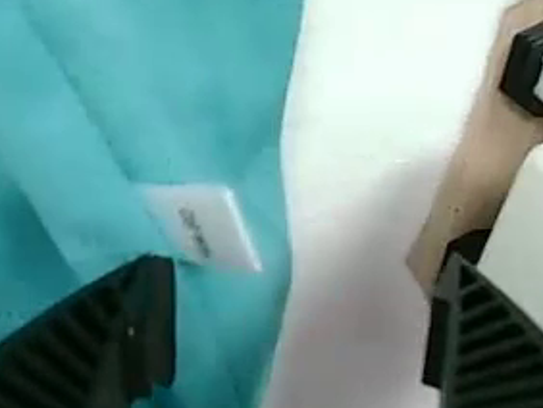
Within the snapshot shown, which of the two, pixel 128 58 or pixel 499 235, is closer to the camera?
pixel 128 58

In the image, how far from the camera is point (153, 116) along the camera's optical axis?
16.1cm

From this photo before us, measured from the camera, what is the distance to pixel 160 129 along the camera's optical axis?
0.16 metres

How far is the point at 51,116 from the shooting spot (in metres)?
0.15

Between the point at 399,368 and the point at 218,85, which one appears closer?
the point at 218,85

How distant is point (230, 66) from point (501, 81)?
67mm

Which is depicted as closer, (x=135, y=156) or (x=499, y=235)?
(x=135, y=156)

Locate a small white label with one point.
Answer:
[206,226]

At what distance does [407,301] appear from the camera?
0.22m

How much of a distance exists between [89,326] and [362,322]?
0.390ft

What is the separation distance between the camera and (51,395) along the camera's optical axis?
0.10 m

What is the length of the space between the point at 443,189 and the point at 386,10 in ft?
0.16

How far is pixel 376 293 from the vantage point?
0.22 metres

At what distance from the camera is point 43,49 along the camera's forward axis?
148 millimetres

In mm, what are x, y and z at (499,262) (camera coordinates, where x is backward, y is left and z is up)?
(-199, -51, -13)

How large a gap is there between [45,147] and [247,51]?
0.145 ft

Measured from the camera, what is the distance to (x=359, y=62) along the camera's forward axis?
18.6cm

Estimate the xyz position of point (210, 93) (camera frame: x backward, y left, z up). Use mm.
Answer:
(-168, 12, 22)
